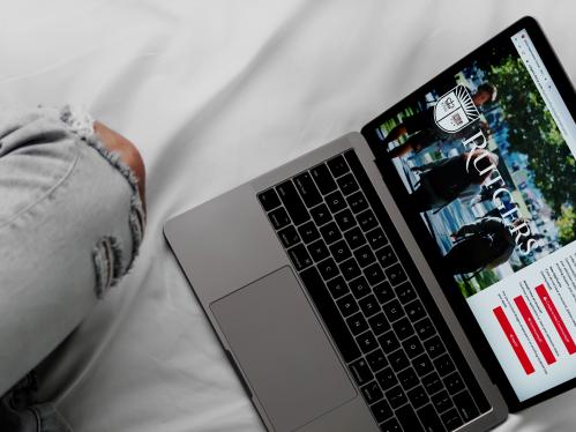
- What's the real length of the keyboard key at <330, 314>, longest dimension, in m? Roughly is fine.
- 0.10 metres
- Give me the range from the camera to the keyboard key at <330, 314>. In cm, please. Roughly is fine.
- 102 centimetres
